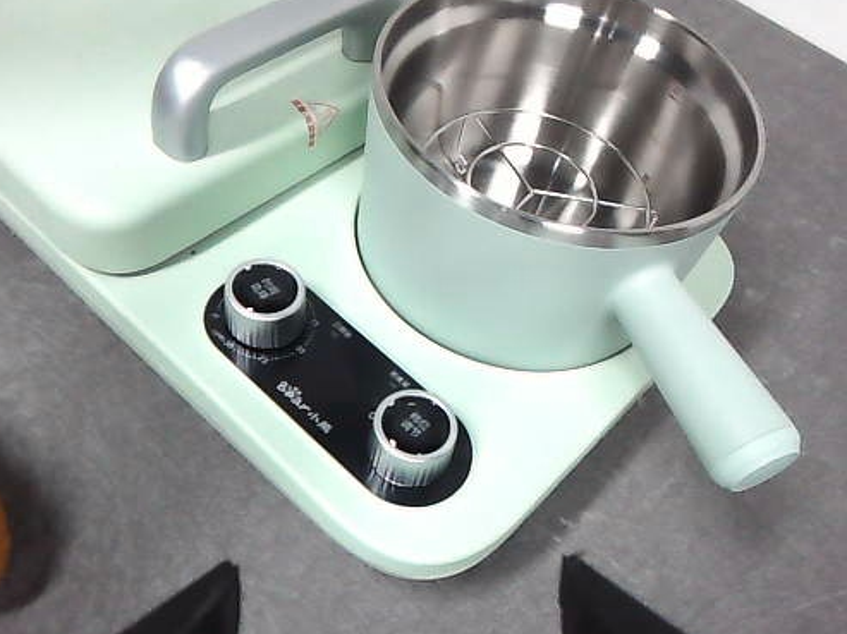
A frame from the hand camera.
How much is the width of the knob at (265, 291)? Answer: Around 3.2 cm
